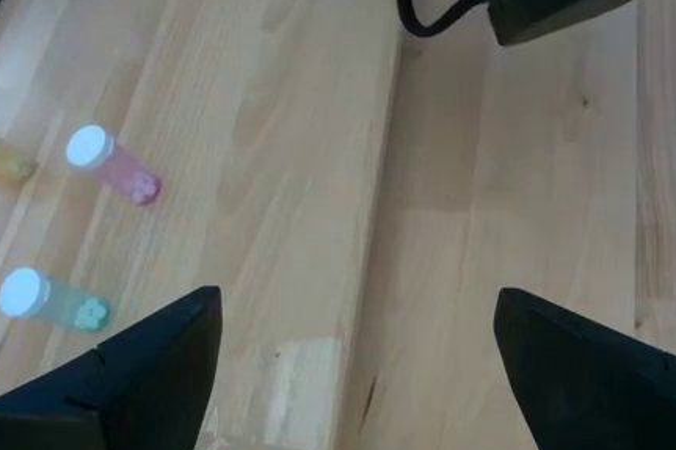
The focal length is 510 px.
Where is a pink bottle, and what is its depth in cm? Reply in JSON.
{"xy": [94, 154], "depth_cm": 29.1}
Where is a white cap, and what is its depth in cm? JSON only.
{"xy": [25, 290], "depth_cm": 26.8}
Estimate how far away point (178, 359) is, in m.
0.082
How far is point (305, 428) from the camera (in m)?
0.261
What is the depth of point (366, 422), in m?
0.296
